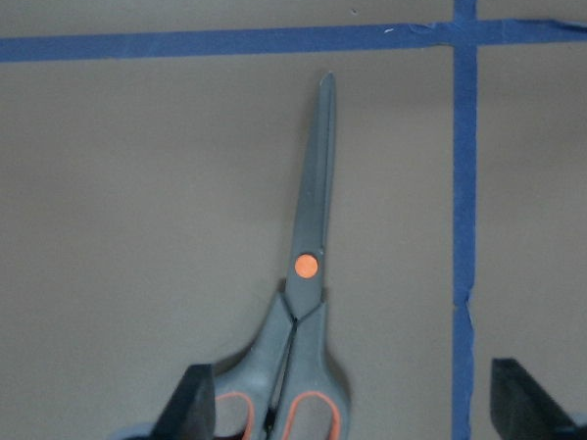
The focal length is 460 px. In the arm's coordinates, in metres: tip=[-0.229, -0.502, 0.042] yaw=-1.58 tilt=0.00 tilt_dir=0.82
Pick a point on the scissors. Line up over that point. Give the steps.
Scissors: at (284, 366)
Going straight down, the gripper lands at: (343, 323)
Gap right in the picture ≈ -0.026 m
Gap up in the picture ≈ -0.017 m
Picture right, in the arm's axes = (cos(yaw), sin(yaw)) = (cos(-1.58), sin(-1.58)) = (-0.009, -1.000)
Picture up, in the arm's axes = (-sin(yaw), cos(yaw)) = (1.000, -0.009)
Move = gap right * picture right + gap up * picture up = -0.026 * (-0.009, -1.000) + (-0.017) * (1.000, -0.009) = (-0.017, 0.026) m
New position = tip + move = (-0.229, -0.502) + (-0.017, 0.026) = (-0.246, -0.476) m
Length of the move = sqrt((-0.017)^2 + 0.026^2) = 0.031 m
Lined up to begin with (within 0.02 m)? 0.031 >= 0.02, so no
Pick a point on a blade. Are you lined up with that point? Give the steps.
Blade: at (304, 287)
Going straight down, the gripper lands at: (343, 323)
Gap right in the picture ≈ -0.016 m
Gap up in the picture ≈ 0.018 m
Picture right, in the arm's axes = (cos(yaw), sin(yaw)) = (cos(-1.58), sin(-1.58)) = (-0.009, -1.000)
Picture up, in the arm's axes = (-sin(yaw), cos(yaw)) = (1.000, -0.009)
Move = gap right * picture right + gap up * picture up = -0.016 * (-0.009, -1.000) + 0.018 * (1.000, -0.009) = (0.018, 0.016) m
New position = tip + move = (-0.229, -0.502) + (0.018, 0.016) = (-0.211, -0.486) m
Length of the move = sqrt(0.018^2 + 0.016^2) = 0.024 m
Lined up (within 0.02 m)? 0.024 >= 0.02, so no
